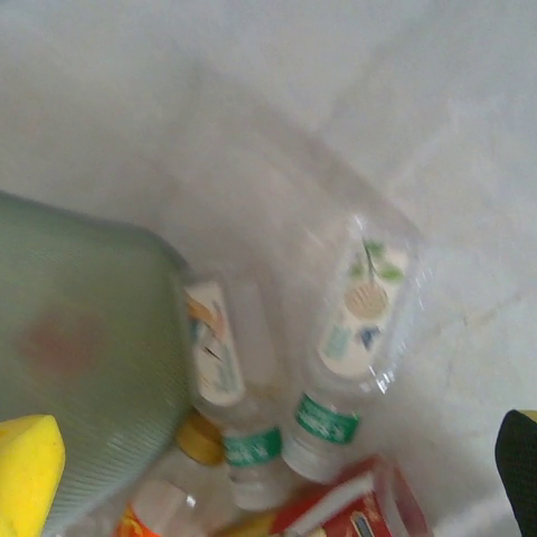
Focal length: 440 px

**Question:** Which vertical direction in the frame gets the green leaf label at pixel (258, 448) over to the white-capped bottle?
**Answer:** up

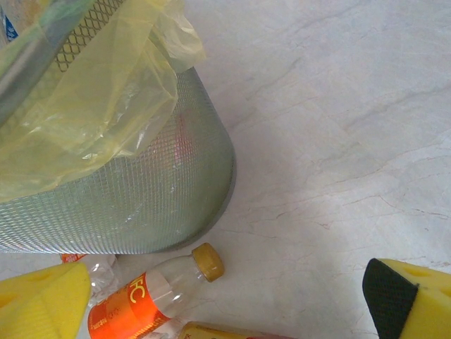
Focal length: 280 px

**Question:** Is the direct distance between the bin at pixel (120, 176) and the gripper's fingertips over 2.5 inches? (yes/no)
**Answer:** yes

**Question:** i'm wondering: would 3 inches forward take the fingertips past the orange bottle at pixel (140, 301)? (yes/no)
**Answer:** no

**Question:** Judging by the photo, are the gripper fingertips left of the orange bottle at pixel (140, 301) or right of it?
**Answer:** right

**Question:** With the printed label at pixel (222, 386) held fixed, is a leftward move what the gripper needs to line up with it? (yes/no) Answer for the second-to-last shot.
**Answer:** yes

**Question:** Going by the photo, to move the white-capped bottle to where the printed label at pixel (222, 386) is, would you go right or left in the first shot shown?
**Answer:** left

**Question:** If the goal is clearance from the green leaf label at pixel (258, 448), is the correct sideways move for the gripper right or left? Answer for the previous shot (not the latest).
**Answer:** right

